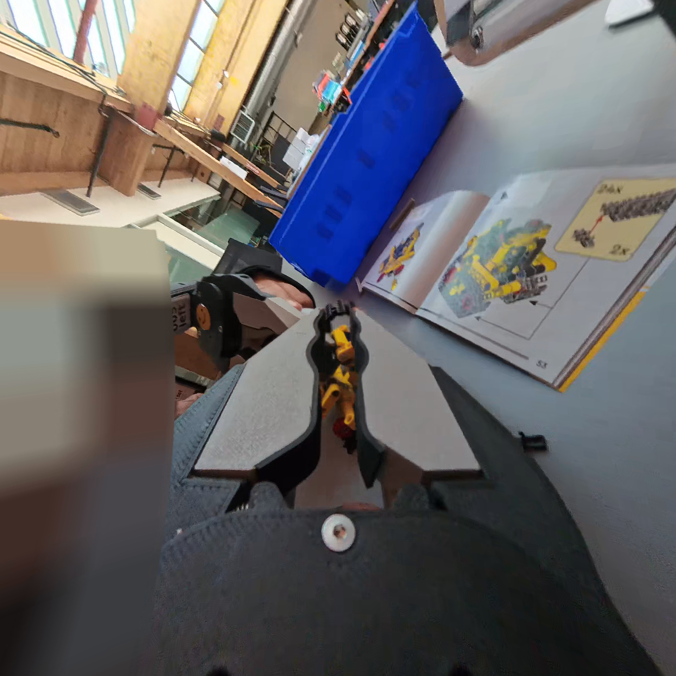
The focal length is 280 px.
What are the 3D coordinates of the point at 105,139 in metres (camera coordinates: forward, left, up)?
(4.127, 3.389, 2.887)

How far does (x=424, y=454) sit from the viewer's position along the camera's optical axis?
0.07 metres

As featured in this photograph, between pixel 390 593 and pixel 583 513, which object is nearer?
pixel 390 593

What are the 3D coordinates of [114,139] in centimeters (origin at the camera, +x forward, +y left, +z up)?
(443.1, 349.0, 309.4)

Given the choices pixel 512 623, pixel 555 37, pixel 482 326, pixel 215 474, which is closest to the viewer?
pixel 512 623

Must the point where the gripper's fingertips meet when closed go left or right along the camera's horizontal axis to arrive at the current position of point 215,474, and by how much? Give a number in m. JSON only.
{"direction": "left", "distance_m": 0.027}

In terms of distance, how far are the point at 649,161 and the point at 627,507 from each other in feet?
0.50

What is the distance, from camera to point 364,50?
11.449 feet

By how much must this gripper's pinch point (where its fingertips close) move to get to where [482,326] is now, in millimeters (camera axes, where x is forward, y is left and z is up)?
(1, -79, -8)

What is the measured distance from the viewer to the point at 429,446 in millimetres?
69

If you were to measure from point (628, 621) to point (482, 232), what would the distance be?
177 millimetres

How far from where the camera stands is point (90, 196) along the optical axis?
415.5cm

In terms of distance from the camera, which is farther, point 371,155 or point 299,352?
point 371,155

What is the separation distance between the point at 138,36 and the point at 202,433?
6297 millimetres

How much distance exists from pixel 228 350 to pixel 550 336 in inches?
9.64

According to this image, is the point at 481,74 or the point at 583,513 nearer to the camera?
the point at 583,513

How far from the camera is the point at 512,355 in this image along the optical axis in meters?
0.14

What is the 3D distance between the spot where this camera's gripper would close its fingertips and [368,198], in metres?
0.25

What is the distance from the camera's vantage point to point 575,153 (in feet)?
0.56

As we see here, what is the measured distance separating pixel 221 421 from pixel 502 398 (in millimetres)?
128

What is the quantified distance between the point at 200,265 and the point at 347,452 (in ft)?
16.54

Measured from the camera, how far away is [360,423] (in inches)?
2.95

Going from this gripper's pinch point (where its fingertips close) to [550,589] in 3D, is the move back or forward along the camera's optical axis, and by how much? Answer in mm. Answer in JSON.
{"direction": "back", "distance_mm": 109}

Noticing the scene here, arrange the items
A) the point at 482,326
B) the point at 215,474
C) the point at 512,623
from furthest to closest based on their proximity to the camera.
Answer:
the point at 482,326
the point at 215,474
the point at 512,623

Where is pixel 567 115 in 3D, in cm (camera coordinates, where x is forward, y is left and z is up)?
(18.8, -15.2, 14.8)

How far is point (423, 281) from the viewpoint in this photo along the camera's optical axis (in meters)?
0.23

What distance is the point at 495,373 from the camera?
147 mm
